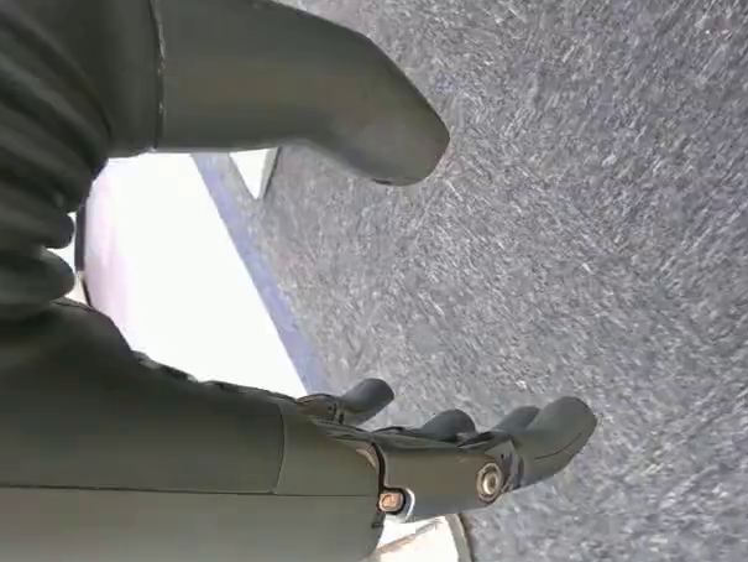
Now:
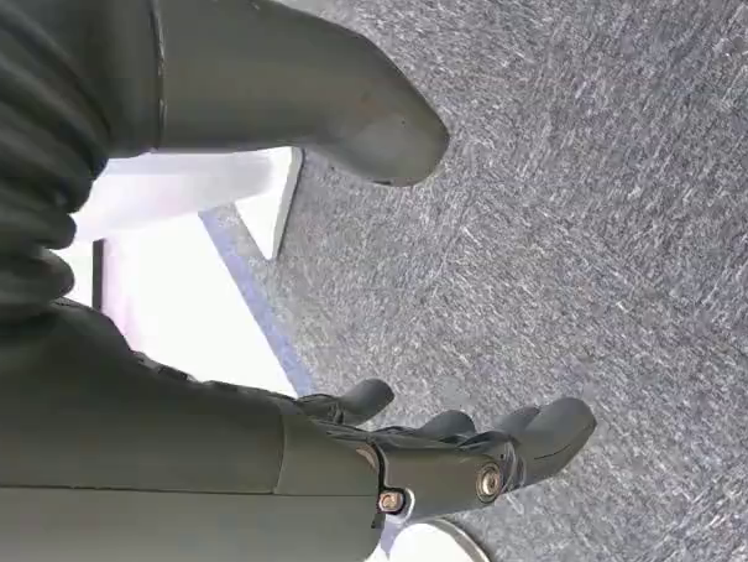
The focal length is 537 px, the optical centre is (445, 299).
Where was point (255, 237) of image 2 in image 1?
[243, 174]
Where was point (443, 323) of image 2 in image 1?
[421, 272]
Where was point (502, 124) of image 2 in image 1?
[491, 81]
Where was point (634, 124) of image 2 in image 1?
[616, 92]
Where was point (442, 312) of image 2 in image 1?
[420, 261]
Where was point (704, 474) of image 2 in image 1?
[645, 427]
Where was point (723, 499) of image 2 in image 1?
[660, 450]
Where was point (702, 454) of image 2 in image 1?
[646, 409]
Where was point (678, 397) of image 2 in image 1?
[630, 356]
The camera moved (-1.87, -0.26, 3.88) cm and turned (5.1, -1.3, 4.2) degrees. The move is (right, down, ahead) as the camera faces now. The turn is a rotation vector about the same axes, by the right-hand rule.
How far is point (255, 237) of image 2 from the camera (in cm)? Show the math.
Same point in image 1: (243, 174)
Lens distortion: small
With the camera's turn undone = (243, 174) rotated by (-5.1, 1.3, -4.2) degrees = (253, 238)
Parallax in x = 253 - 255 = -2 px, too small to triangulate
Depth ≈ 149.9 cm
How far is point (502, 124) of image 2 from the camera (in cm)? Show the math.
Same point in image 1: (491, 81)
Lens distortion: small
With the camera's turn undone = (491, 81) rotated by (-5.1, 1.3, -4.2) degrees = (488, 131)
Parallax in x = 488 - 502 = -14 px
Pixels from centre = 488 - 445 = 43 px
Depth = (focal length × move right - pixels from centre × move ahead) / parallax = (537 × (-1.87) - 43 × 3.88) / (-14) = (-1004.19 - 166.84) / (-14) = -1171.03 / (-14) = 83.6 cm
